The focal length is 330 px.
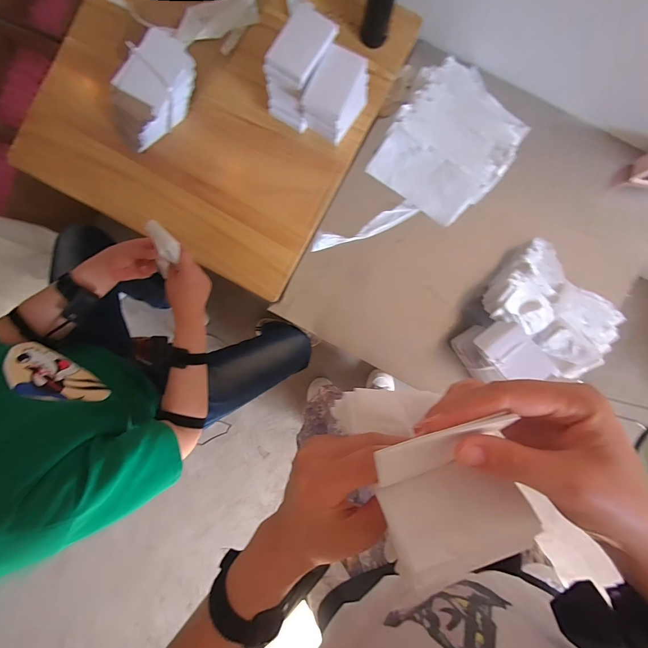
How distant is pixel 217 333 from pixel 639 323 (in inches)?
72.47

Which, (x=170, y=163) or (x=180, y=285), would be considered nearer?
(x=180, y=285)

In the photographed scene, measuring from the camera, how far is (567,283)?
86.3 centimetres

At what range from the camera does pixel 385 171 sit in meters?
0.894

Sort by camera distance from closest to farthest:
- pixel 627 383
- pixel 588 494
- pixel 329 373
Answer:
1. pixel 588 494
2. pixel 329 373
3. pixel 627 383

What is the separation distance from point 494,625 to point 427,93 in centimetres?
101.4

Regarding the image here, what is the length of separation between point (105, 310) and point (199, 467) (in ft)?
2.887

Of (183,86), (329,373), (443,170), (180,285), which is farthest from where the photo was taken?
(329,373)

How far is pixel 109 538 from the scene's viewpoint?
132.8 cm

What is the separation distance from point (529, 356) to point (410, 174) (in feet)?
1.734

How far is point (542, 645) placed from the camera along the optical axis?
204 millimetres

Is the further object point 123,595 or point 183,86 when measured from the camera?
point 123,595

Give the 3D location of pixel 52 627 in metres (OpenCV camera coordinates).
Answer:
(-1.194, 1.332, 1.348)

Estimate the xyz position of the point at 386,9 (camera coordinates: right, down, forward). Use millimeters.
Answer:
(140, -732, 814)

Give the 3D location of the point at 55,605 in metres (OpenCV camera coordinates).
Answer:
(-1.160, 1.214, 1.326)

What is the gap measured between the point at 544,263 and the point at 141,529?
178.4cm

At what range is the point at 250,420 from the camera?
4.501 ft

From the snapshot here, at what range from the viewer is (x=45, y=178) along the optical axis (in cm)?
78.9

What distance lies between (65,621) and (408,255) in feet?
6.748

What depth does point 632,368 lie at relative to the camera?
153.1 centimetres

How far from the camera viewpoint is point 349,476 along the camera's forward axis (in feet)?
0.685

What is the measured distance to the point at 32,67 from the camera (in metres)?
1.185
